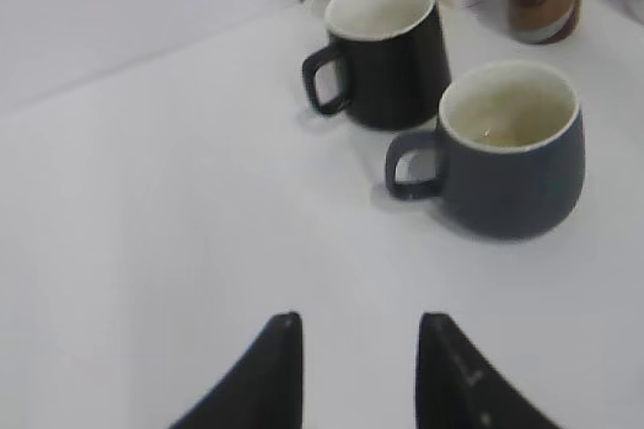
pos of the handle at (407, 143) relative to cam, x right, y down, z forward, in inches (1.5, -1.3, 14.4)
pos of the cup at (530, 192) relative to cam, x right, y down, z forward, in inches (4.2, -0.1, 13.5)
